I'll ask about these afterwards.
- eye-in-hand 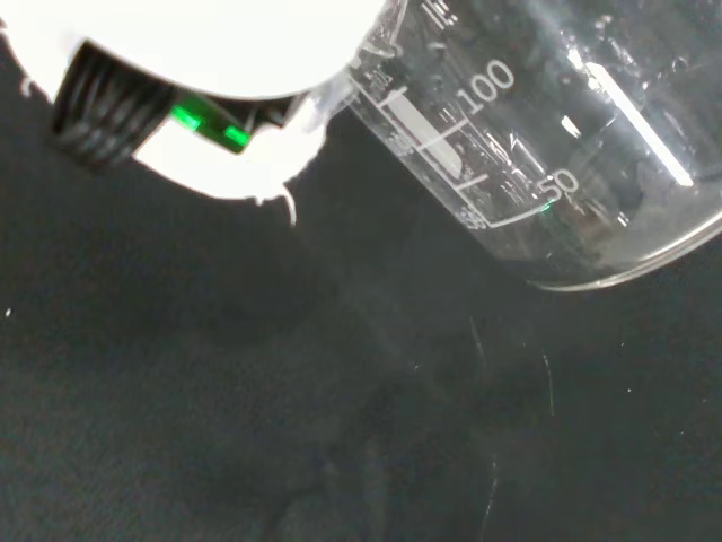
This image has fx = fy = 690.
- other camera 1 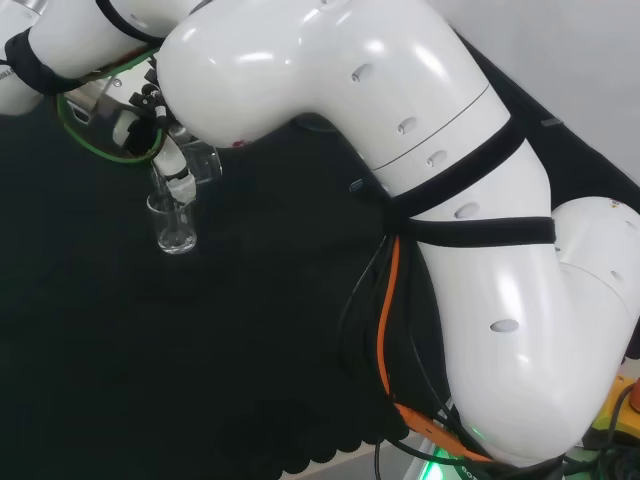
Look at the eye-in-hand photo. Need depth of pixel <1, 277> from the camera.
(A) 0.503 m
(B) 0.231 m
(B) 0.231 m
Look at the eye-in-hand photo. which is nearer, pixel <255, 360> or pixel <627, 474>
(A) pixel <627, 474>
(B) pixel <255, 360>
(B) pixel <255, 360>
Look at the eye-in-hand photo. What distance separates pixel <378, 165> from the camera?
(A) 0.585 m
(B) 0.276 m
(B) 0.276 m
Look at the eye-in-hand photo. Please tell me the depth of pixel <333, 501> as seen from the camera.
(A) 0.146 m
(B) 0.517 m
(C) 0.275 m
(C) 0.275 m
